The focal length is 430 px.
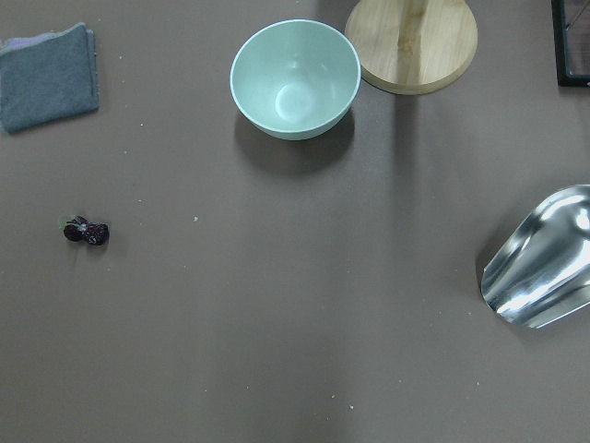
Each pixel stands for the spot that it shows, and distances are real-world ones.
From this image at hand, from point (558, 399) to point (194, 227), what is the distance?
388 millimetres

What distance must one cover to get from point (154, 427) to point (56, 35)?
0.483 metres

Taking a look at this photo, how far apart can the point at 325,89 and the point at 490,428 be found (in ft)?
1.225

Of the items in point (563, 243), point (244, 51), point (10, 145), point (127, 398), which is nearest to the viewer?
point (563, 243)

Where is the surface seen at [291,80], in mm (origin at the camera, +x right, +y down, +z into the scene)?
(-5, -158, 485)

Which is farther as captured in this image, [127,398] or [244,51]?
[244,51]

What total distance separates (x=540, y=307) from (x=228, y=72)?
1.369 ft

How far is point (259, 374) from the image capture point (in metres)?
0.414

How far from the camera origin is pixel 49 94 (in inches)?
20.34

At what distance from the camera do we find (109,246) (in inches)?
18.32

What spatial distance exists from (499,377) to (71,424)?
0.413 meters

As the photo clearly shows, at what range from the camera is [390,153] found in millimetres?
463

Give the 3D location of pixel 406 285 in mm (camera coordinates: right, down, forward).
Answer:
(109, 65, 423)

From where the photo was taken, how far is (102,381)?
16.80 inches

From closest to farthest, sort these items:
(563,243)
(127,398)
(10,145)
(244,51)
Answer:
(563,243)
(127,398)
(244,51)
(10,145)

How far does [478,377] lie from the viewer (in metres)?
0.394

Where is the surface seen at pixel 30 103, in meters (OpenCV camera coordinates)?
(-0.321, -0.141, 0.515)

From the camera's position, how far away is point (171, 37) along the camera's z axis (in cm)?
53.4

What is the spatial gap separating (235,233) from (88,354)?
0.193 metres

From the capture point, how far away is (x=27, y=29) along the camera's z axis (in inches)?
22.07

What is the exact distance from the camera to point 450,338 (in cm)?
40.6

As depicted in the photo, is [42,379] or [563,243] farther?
[42,379]
